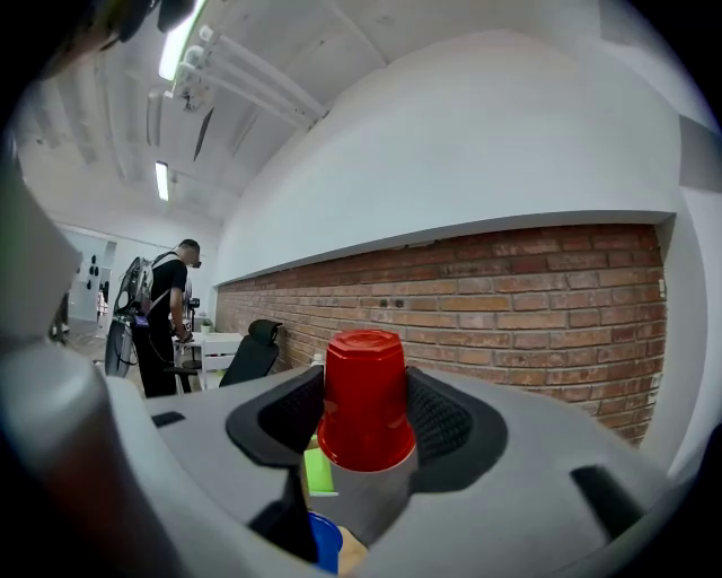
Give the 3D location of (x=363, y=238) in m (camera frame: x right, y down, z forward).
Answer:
(0.006, -0.174, 0.651)

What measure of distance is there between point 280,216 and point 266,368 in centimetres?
106.1

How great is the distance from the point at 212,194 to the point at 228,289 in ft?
6.166

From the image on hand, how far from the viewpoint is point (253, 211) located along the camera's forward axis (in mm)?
1745

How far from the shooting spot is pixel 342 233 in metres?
0.731

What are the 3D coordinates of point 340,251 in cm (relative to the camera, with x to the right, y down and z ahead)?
(-10.1, -14.6, 76.4)

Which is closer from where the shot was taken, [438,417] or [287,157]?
[438,417]

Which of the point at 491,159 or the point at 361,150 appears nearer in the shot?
the point at 491,159

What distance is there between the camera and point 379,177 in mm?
643

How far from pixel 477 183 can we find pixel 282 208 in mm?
1265

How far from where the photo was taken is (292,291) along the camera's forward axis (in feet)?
3.832

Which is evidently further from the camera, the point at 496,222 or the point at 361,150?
the point at 361,150

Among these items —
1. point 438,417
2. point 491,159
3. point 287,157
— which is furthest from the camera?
point 287,157

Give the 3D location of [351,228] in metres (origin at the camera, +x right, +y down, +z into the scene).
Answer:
(-0.046, -0.231, 0.700)

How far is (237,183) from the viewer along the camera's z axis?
226.2 centimetres

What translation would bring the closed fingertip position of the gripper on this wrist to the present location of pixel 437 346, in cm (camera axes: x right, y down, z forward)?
(27.4, 17.1, 45.1)

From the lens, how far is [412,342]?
0.615m

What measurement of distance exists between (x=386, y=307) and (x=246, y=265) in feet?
5.042

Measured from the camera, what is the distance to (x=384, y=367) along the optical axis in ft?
0.317

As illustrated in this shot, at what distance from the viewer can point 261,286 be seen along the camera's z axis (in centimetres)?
156.0

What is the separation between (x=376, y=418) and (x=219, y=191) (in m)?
3.926

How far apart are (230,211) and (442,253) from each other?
13.667 feet

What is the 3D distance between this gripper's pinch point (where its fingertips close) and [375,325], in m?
0.634

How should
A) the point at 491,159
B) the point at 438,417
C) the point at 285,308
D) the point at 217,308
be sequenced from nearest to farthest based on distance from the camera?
the point at 438,417, the point at 491,159, the point at 285,308, the point at 217,308

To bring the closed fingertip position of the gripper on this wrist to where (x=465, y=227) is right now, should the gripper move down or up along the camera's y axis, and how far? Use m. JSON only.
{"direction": "up", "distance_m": 0.223}

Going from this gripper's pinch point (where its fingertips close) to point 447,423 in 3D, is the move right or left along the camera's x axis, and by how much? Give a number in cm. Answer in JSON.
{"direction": "right", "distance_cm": 4.7}

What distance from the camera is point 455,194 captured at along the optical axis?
17.93 inches
